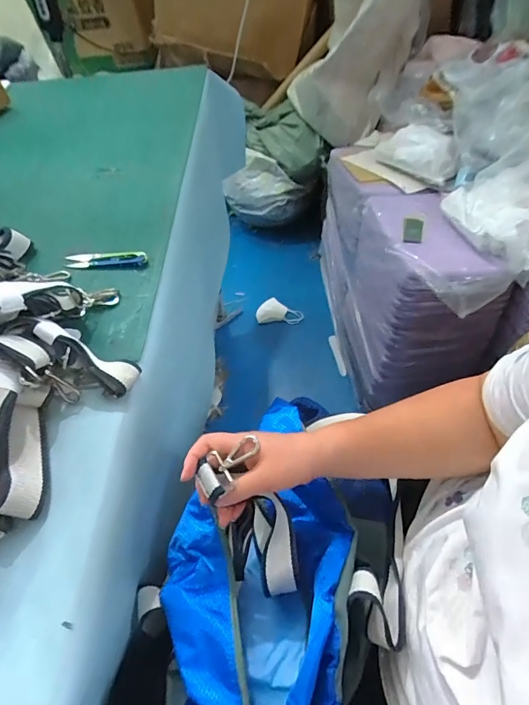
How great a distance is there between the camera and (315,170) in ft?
4.791

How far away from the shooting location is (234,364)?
1245mm

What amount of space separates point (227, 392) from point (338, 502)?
0.789m

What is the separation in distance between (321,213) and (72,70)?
1.014 m

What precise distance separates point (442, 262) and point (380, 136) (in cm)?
70.2

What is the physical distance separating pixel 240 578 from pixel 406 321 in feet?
2.182

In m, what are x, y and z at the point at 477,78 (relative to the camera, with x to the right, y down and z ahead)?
(0.516, -0.664, 0.985)

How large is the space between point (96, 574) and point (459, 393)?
39.0 centimetres

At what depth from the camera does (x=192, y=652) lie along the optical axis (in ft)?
1.182

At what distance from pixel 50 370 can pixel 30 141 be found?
591 millimetres

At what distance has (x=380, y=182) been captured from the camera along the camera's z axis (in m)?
1.113

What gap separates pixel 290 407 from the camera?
523mm

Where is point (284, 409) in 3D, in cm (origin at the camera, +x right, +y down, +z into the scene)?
(2.6, 7.4, 52.6)

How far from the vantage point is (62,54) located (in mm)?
1384

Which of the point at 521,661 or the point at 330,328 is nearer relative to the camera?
the point at 521,661

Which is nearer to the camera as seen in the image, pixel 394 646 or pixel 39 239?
pixel 394 646

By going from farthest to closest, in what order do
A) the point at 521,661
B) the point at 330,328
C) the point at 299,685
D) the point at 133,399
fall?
1. the point at 330,328
2. the point at 133,399
3. the point at 299,685
4. the point at 521,661

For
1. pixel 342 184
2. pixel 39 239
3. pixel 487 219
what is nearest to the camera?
pixel 39 239

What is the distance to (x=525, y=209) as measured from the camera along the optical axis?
2.764 feet

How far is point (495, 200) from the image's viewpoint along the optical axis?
0.870 m

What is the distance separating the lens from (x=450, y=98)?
1.074m

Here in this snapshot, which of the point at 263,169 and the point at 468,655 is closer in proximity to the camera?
the point at 468,655

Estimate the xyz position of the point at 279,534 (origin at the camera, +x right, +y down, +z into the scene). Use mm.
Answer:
(15, 187, 416)
